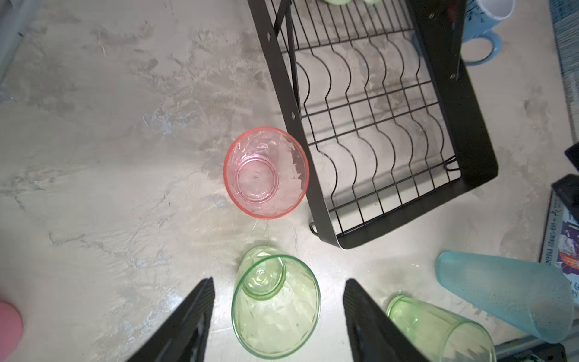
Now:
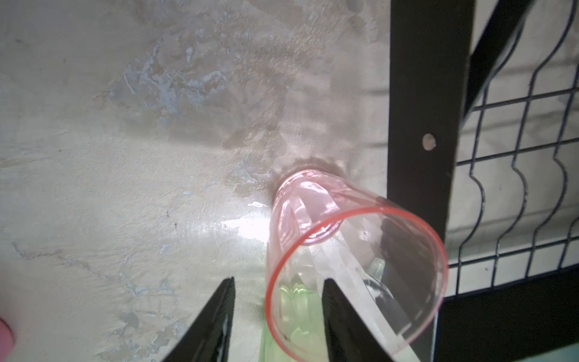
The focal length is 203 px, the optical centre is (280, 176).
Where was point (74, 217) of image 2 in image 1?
[98, 206]
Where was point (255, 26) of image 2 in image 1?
[212, 90]
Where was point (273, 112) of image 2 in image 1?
[226, 127]
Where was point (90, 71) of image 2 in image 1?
[124, 117]
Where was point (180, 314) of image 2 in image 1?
[171, 283]
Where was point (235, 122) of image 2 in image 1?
[205, 135]
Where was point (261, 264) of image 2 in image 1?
[231, 227]
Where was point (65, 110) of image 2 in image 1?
[106, 138]
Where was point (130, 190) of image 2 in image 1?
[140, 183]
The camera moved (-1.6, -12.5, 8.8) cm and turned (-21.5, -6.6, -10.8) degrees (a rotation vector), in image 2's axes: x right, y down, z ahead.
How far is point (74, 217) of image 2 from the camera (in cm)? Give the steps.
Match in image 1: (98, 206)
Lens distortion: small
Without the rotation = (98, 206) rotated by (21.5, 6.6, 10.8) degrees = (134, 98)
Shift in y = 98 - 217 = -119 px
Pixels from centre = 98 - 176 = -78 px
Depth = (focal length · move down - pixels from centre · move ahead) / shift = (203 · (-12.5) - (-78) · 8.8) / (-119) = (-2537.5 - (-686.4)) / (-119) = -1851.1 / (-119) = 15.6 cm
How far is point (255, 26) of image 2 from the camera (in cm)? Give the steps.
Match in image 1: (212, 90)
Lens distortion: small, but non-square pixels can throw off triangulation
Depth ≈ 13.5 cm
